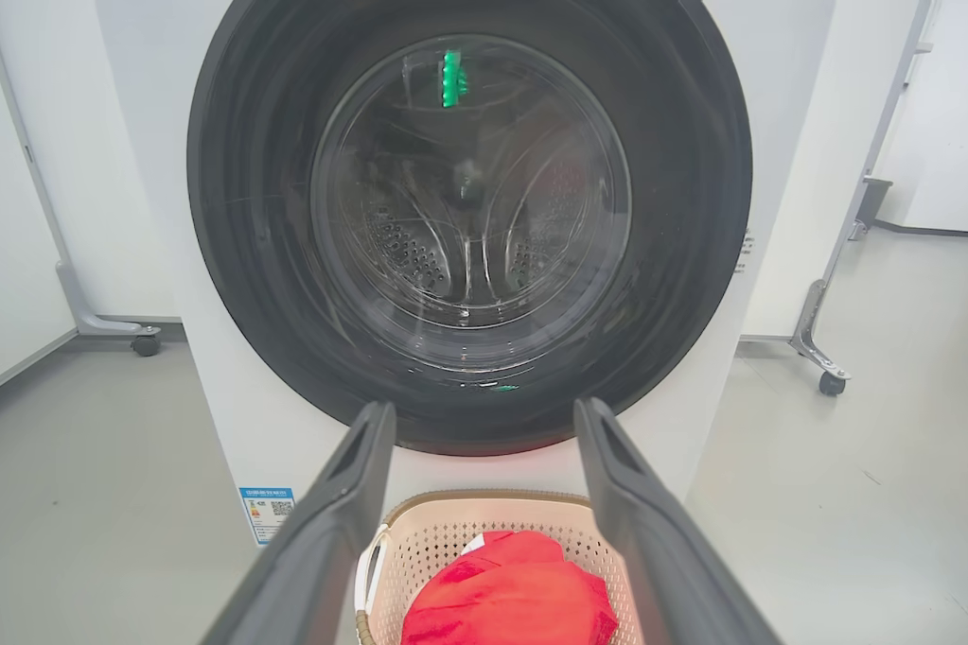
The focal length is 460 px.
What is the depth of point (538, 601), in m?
0.453
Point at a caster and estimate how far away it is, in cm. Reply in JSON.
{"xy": [830, 384], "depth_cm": 104.6}
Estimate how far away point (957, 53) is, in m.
2.341
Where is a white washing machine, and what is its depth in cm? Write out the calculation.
Pixel: (460, 181)
Opposite edges: (167, 252), (760, 252)
Size in the image = 760 - 167 = 593 px
Physical size ~ 55.0 cm
Depth = focal length * physical size / size in the image = 460 * 55.0 / 593 = 42.7 cm
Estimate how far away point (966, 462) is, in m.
0.834
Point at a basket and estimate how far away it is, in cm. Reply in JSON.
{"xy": [426, 531], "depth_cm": 53.3}
